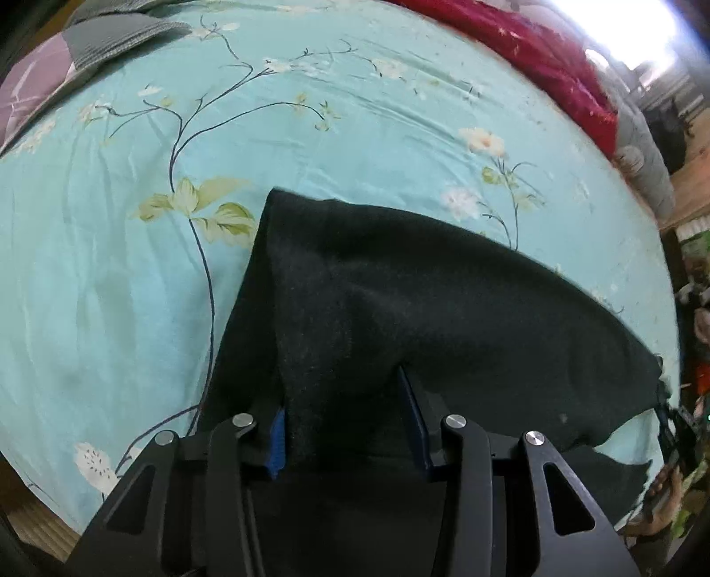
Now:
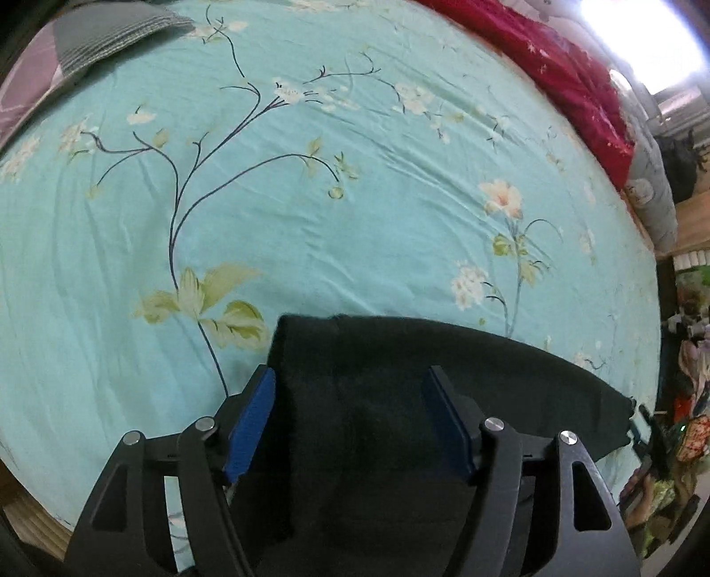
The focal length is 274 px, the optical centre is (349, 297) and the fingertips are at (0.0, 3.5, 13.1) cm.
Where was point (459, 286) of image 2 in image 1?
[452, 200]
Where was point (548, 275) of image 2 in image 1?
[544, 209]
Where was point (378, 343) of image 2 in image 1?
[372, 231]
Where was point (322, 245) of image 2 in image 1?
[311, 162]
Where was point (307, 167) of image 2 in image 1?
[295, 111]
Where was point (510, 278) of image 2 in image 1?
[505, 204]
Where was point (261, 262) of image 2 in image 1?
[253, 174]
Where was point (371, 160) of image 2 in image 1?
[353, 107]
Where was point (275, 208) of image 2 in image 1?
[267, 138]
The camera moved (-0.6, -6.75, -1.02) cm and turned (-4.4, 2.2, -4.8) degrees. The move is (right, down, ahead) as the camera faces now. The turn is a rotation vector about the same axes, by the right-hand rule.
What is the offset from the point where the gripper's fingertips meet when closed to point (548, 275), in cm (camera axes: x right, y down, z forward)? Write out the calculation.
Same point in image 1: (544, 209)
Lens distortion: too large to triangulate
Estimated depth ≈ 23.1 cm
Right of the camera ≈ 20.8 cm
Down from the camera ≈ -2.3 cm
From the fingertips = (right, down, depth) - fingertips = (20.8, -2.3, 23.1) - (0.0, 3.5, 13.1) = (20.8, -5.8, 10.0) cm
Would closing now pinch that exact spot? no
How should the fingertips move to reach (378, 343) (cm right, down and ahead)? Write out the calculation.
Same point in image 1: (372, 231)
Lens distortion: small
Corrected for the turn = (372, 231) rotated by (4.4, -2.2, 4.8) degrees = (368, 210)
Parallax in y = 210 - 343 = -133 px
Pixels from centre = 210 - 297 = -87 px
Depth = (focal length * move down - pixels from centre * move ahead) / parallax = (274 * (-6.75) - (-87) * (-1.02)) / (-133) = (-1849.5 - 88.74) / (-133) = -1938.24 / (-133) = 14.6 cm
Right of the camera = (x - centre x) * depth / focal length = (378 - 349) * 14.6 / 274 = 1.5 cm
Down from the camera = (y - centre y) * depth / focal length = (343 - 297) * 14.6 / 274 = 2.5 cm
From the fingertips = (right, down, depth) - fingertips = (1.5, 2.5, 14.6) - (0.0, 3.5, 13.1) = (1.5, -1.0, 1.5) cm
Would closing now pinch that exact spot? no
